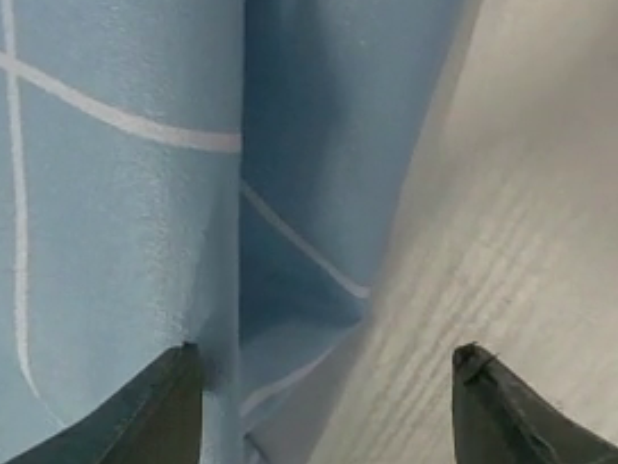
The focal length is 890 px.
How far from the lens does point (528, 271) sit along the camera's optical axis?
0.591 feet

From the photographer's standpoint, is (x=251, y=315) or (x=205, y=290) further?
(x=251, y=315)

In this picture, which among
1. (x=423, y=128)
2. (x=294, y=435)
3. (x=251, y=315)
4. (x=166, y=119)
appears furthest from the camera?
(x=294, y=435)

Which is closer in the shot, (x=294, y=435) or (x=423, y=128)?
(x=423, y=128)

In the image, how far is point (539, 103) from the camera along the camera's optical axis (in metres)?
0.15

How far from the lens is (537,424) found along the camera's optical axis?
0.342 feet

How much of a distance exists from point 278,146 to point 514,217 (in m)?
0.05

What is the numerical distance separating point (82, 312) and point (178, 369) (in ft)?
0.18

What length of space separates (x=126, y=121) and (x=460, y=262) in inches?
3.08

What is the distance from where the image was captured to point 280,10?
0.15m

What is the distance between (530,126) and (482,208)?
0.02 meters

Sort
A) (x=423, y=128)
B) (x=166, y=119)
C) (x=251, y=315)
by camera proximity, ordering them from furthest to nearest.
(x=251, y=315), (x=423, y=128), (x=166, y=119)

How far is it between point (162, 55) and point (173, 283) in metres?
0.04

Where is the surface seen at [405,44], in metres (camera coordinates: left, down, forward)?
(-0.016, -0.032, 0.151)

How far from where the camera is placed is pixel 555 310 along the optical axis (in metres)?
0.18

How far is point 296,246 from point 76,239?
0.146ft

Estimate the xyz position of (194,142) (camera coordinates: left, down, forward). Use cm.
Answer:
(1.8, -1.4, 14.2)

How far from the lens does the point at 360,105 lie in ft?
0.53

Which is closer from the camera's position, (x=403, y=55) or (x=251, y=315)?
(x=403, y=55)

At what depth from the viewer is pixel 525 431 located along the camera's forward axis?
0.10 metres

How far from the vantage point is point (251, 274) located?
0.19 m

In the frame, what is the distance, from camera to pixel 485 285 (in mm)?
188

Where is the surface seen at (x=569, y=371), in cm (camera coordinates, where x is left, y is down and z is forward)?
(-5.8, 3.1, 19.5)
